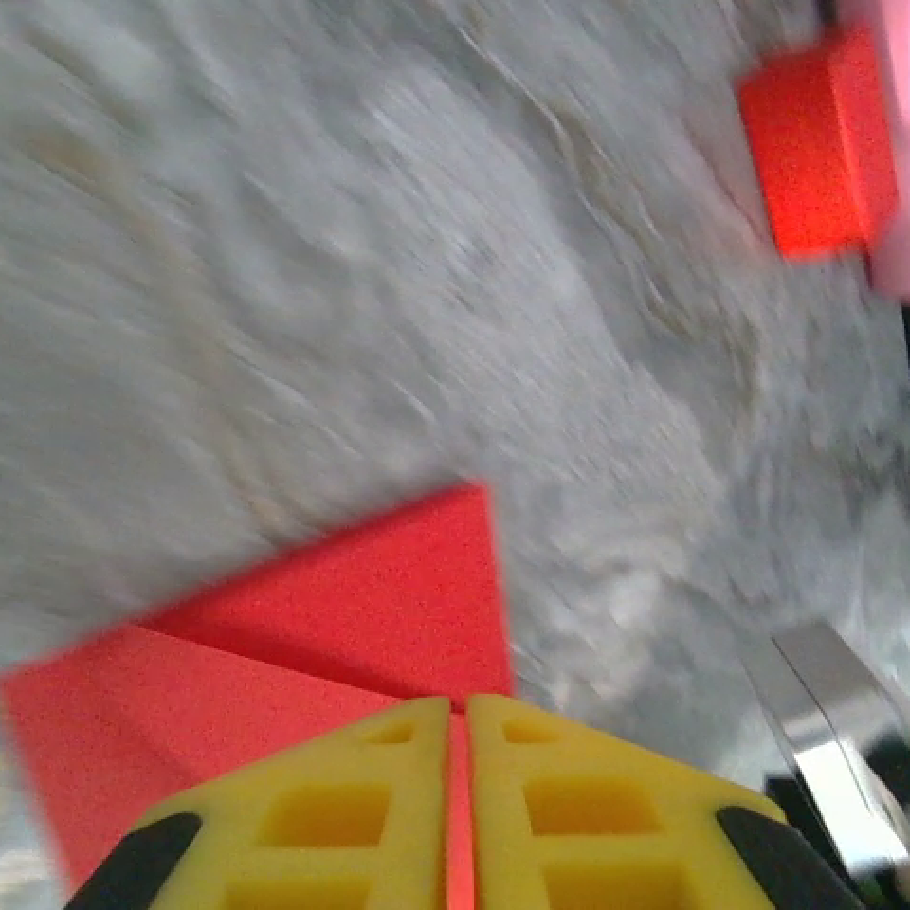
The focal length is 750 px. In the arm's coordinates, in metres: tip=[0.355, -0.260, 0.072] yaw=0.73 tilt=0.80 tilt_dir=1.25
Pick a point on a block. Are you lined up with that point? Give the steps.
Block: at (814, 143)
Spot straight below the gripper: (253, 634)
Error right in the picture ≈ 0.173 m
Error up in the picture ≈ 0.118 m
Picture right, in the arm's axes = (cos(yaw), sin(yaw)) = (cos(0.73), sin(0.73)) = (0.745, 0.667)
Picture up, in the arm's axes = (-sin(yaw), cos(yaw)) = (-0.667, 0.745)
Move = error right × picture right + error up × picture up = 0.173 × (0.745, 0.667) + 0.118 × (-0.667, 0.745) = (0.050, 0.203) m
Goal = tip + move = (0.355, -0.260) + (0.050, 0.203) = (0.405, -0.057) m
Distance to move = √(0.050² + 0.203²) = 0.209 m
Lined up (within 0.02 m)? 0.209 ≥ 0.02, so no
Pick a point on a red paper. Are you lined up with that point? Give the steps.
Red paper: at (359, 607)
Spot straight below the gripper: (253, 634)
Error right in the picture ≈ 0.022 m
Error up in the picture ≈ 0.001 m
Picture right, in the arm's axes = (cos(yaw), sin(yaw)) = (cos(0.73), sin(0.73)) = (0.745, 0.667)
Picture up, in the arm's axes = (-sin(yaw), cos(yaw)) = (-0.667, 0.745)
Move = error right × picture right + error up × picture up = 0.022 × (0.745, 0.667) + 0.001 × (-0.667, 0.745) = (0.016, 0.015) m
Goal = tip + move = (0.355, -0.260) + (0.016, 0.015) = (0.371, -0.245) m
Distance to move = √(0.016² + 0.015²) = 0.022 m
Lined up (within 0.02 m)? 0.022 ≥ 0.02, so no
